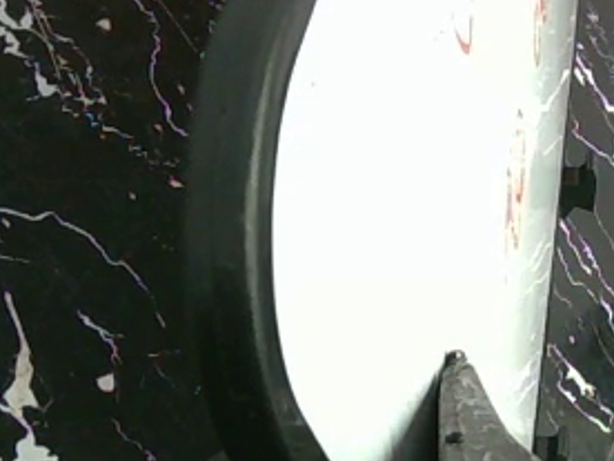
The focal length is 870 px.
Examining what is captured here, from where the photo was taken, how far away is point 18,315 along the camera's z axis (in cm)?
25.8

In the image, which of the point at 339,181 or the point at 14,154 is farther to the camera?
the point at 14,154

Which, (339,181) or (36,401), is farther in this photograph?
(36,401)

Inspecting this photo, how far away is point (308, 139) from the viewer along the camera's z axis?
0.249 feet

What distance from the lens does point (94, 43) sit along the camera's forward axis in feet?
1.006

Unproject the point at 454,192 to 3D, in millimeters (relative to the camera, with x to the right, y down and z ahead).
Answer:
(25, -6, 144)

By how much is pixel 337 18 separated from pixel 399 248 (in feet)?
0.120

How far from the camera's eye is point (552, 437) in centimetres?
38.1

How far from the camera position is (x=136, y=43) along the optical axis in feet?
1.044

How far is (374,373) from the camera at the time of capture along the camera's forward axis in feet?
0.324

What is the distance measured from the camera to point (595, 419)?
1.360 feet

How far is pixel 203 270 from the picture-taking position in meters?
0.069

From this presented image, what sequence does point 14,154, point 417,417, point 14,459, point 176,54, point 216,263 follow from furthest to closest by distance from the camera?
point 176,54
point 14,154
point 14,459
point 417,417
point 216,263

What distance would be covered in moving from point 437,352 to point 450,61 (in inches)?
1.80

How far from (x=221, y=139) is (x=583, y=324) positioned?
0.398 metres

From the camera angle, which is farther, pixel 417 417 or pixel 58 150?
pixel 58 150

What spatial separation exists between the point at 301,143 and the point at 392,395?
0.145 feet

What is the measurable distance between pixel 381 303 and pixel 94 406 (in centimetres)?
18.1

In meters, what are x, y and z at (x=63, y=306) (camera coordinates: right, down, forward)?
(-0.073, 0.023, 0.267)

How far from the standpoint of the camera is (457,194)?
146mm

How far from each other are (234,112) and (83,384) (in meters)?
0.210

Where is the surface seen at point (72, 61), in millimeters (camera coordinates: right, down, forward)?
(-77, -56, 299)

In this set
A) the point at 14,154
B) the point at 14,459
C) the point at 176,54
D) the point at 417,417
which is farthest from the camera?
the point at 176,54
